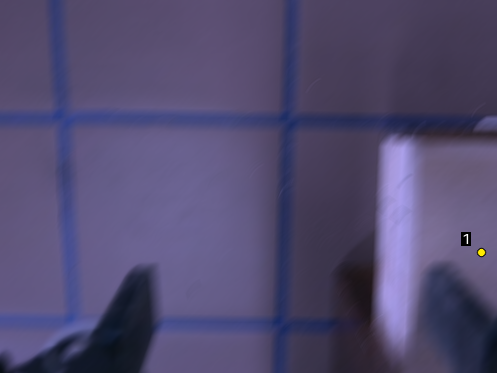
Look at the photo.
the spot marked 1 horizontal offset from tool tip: right 0.17 m
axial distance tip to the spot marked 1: 0.21 m
